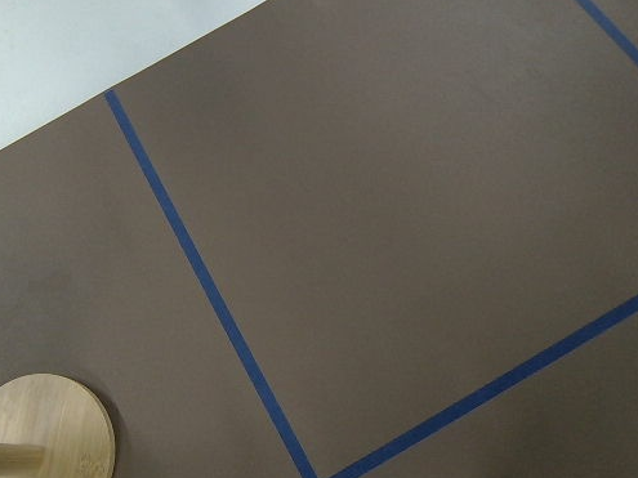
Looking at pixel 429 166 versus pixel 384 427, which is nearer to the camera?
pixel 384 427

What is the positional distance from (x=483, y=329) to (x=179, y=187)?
0.902 ft

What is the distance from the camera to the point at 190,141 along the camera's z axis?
52.8 cm

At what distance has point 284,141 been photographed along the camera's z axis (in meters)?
0.518

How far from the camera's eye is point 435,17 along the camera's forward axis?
54.4 centimetres

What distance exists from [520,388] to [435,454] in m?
0.077

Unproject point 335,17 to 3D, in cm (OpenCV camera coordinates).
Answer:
(1.5, -20.2, 55.5)

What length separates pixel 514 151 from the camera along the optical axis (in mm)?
493

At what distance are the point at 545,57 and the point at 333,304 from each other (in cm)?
27.7

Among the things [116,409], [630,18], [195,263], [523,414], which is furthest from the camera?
[630,18]

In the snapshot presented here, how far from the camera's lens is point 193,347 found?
466 mm

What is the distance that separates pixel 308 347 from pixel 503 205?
189 mm

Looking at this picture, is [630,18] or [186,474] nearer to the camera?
[186,474]

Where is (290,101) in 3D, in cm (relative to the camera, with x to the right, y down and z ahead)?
(-2.5, -12.1, 53.1)

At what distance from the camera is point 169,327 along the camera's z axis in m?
0.473

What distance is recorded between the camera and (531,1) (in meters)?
0.538

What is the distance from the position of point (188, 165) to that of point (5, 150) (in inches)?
7.01

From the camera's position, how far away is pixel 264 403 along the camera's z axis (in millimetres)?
446

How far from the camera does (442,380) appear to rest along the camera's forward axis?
439 millimetres

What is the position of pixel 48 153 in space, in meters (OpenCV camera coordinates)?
(-0.246, -0.077, 0.540)

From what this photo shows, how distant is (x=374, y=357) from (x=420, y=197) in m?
0.135

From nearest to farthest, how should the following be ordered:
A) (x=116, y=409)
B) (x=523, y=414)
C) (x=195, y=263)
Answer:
1. (x=523, y=414)
2. (x=116, y=409)
3. (x=195, y=263)

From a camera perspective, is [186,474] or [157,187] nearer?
[186,474]
